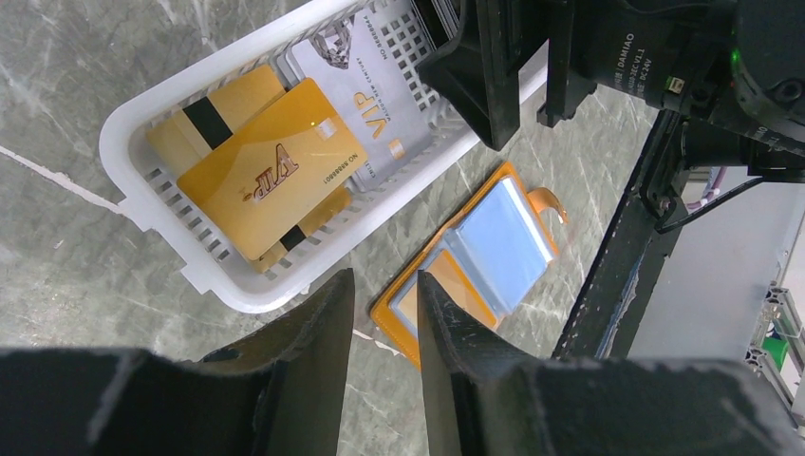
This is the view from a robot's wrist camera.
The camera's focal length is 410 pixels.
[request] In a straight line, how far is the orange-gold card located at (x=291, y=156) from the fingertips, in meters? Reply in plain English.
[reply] Right now, the orange-gold card located at (x=291, y=156) is 0.098 m from the gripper tips.
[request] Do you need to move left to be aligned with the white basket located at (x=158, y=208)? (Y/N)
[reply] Y
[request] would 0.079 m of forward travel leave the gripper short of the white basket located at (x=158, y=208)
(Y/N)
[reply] N
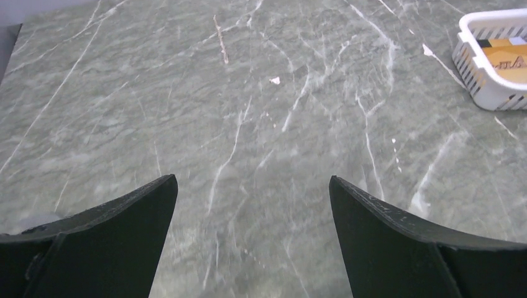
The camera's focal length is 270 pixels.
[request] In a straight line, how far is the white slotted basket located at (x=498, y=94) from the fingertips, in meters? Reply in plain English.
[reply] Right now, the white slotted basket located at (x=498, y=94) is 0.239 m from the gripper tips.
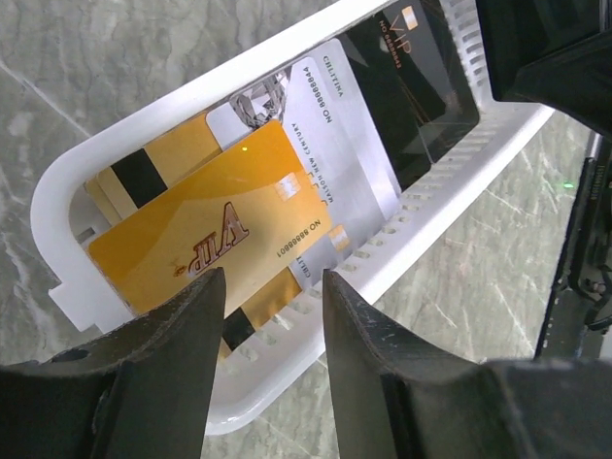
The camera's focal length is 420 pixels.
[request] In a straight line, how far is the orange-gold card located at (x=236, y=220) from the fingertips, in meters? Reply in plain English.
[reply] Right now, the orange-gold card located at (x=236, y=220) is 0.028 m from the gripper tips.
